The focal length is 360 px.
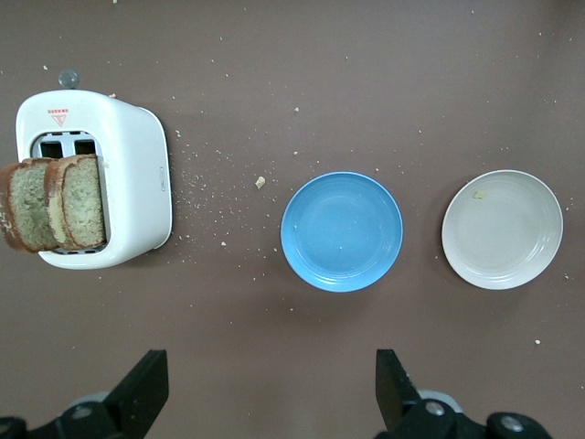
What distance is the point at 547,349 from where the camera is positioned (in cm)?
62.0

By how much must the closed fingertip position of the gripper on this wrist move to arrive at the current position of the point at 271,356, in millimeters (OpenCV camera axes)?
(-33, 174, 463)

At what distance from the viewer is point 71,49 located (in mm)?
557

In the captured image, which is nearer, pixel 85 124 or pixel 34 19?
pixel 85 124

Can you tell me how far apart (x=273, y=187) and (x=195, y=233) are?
15.4 cm

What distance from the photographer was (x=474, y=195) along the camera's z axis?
0.575 metres

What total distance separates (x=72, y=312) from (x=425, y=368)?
2.078 ft

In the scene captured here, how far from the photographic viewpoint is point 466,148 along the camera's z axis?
57.3cm

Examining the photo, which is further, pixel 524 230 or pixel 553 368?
pixel 553 368

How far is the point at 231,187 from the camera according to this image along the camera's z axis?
0.586 meters

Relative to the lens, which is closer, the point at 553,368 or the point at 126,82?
the point at 126,82

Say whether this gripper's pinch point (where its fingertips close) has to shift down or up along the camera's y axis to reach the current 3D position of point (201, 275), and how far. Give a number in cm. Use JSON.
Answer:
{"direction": "down", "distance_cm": 2.8}

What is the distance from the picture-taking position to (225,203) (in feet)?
1.936

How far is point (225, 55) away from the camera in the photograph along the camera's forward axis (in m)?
0.557

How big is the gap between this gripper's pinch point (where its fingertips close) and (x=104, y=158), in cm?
36.8

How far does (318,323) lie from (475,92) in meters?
0.460

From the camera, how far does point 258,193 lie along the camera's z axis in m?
0.587

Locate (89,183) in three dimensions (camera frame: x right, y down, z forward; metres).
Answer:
(-0.242, -0.047, 0.412)

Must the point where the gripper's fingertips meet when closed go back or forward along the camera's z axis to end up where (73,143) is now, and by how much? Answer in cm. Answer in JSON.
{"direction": "forward", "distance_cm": 26.2}

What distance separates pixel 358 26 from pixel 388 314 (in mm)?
475

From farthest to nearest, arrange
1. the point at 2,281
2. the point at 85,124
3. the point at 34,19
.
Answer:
the point at 2,281, the point at 34,19, the point at 85,124

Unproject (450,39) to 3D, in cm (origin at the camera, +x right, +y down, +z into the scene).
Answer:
(24.3, -28.9, 55.2)

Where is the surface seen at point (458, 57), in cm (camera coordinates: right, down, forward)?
(25.7, -26.3, 55.5)

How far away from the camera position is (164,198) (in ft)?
1.792

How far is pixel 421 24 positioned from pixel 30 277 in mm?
777

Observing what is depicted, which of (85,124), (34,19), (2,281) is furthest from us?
(2,281)

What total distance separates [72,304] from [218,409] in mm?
321
